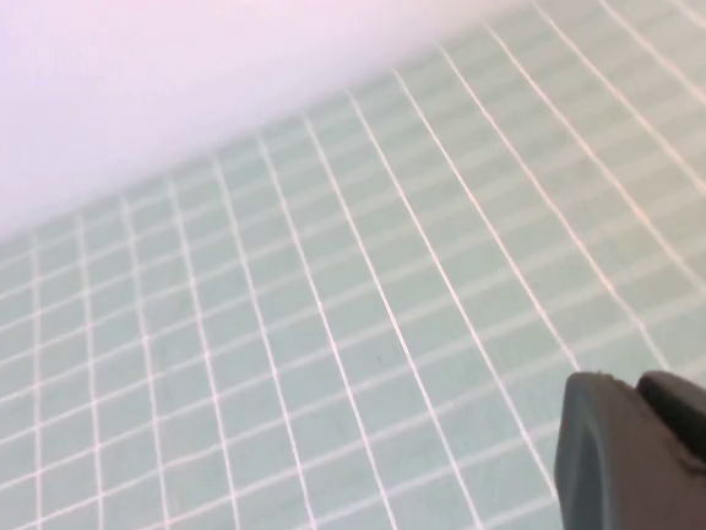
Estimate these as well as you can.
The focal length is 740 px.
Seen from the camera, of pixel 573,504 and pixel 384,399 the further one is pixel 384,399.
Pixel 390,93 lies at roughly 28.6 inches from the camera.
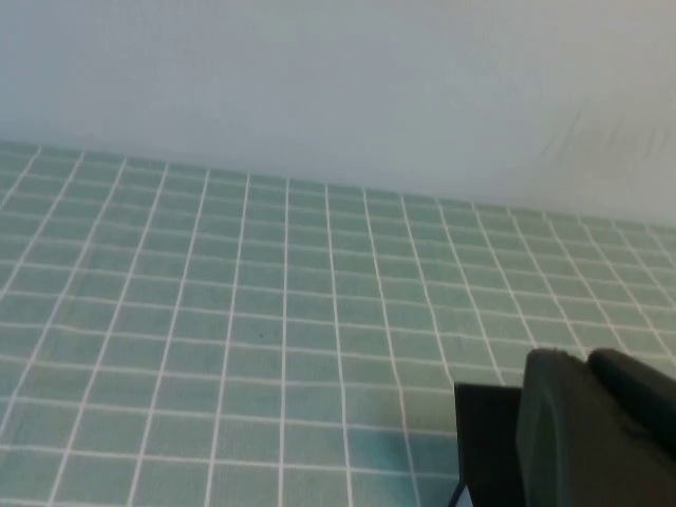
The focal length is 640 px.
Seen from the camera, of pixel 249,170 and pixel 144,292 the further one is pixel 249,170.
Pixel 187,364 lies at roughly 20.7 inches from the camera.
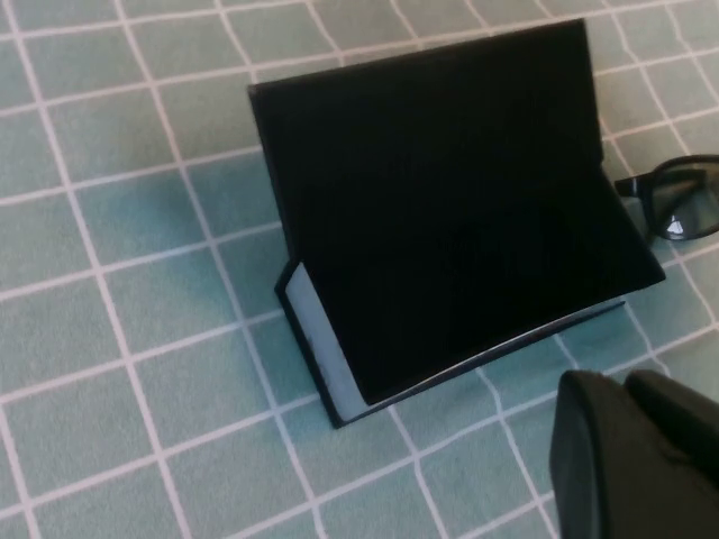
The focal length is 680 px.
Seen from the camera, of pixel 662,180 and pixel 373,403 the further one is pixel 662,180.
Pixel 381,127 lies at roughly 10.8 inches from the camera.
